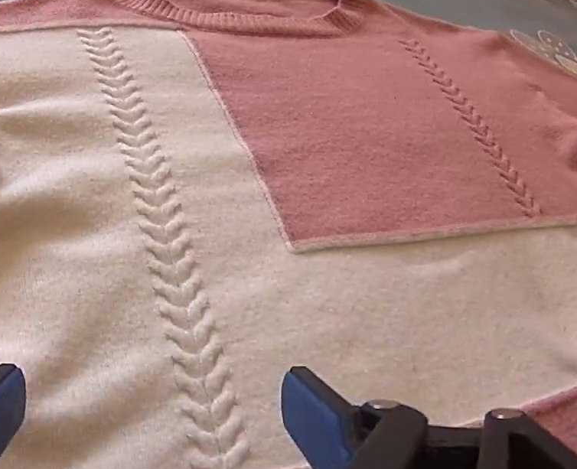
### How far back from the point at x=111, y=430 is the sweater at pixel x=161, y=200 along the optical axis in metres?
about 0.074 m

### How far back from the point at x=334, y=76 is the point at x=468, y=56 along the optical axis in metres?
about 0.093 m

### How far back from the point at x=92, y=280 is the point at x=96, y=47 along the optical axis in metres?
about 0.111 m

### How far back from the point at x=378, y=242 is the point at x=209, y=96 along the optical axis in metres?
about 0.046 m

### Give an estimate of the distance between the sweater at pixel x=161, y=200 and the point at x=334, y=76. [metres]
about 0.170 m

### How far is the point at x=92, y=280 from the point at x=468, y=56 in metres?
about 0.380 m

### From the point at x=111, y=430, how far is the point at x=378, y=242 in metres?
about 0.152 m

### How far apart, point to point, are the point at x=96, y=47 and the point at x=209, y=96 in metres?
about 0.078 m

